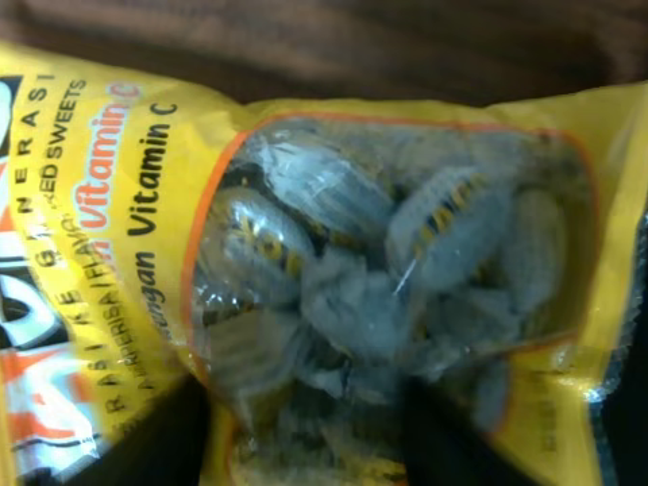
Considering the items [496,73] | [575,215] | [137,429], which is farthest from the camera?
[496,73]

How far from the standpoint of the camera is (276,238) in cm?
7.8

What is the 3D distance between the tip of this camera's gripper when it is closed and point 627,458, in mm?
81

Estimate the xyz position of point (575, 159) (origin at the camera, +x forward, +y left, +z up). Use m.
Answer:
(0.089, -0.050, 0.016)

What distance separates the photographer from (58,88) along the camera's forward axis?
3.15 inches

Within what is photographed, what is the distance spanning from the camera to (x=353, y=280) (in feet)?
0.261

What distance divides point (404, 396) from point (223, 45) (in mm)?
92

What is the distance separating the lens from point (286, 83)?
111 mm

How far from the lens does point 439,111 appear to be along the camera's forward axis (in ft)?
0.301

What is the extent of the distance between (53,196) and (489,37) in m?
0.110

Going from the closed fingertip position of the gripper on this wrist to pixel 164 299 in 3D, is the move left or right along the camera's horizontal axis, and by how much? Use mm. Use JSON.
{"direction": "left", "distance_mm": 23}

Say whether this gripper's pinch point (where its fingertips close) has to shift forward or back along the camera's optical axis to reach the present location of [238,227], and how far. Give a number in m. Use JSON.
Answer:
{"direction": "back", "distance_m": 0.018}

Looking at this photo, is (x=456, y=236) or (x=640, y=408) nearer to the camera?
(x=456, y=236)

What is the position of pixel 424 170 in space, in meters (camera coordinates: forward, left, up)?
(0.084, -0.019, 0.014)

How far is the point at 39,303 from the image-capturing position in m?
0.082

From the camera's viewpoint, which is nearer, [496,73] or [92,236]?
[92,236]

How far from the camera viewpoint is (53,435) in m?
0.088

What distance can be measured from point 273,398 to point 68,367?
0.042m

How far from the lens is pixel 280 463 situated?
0.084 metres

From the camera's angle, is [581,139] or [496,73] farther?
[496,73]

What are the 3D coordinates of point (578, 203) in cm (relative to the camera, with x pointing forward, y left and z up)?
(8.9, -5.0, 0.8)

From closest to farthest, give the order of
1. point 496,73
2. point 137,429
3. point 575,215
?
1. point 137,429
2. point 575,215
3. point 496,73

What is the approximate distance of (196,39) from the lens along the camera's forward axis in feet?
0.356

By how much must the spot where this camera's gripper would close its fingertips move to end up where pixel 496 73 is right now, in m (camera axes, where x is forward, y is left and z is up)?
(0.022, -0.051, 0.078)

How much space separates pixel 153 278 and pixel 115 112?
3.1 centimetres

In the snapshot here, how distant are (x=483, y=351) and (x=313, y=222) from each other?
4.1cm

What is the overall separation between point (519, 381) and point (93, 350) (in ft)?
0.279
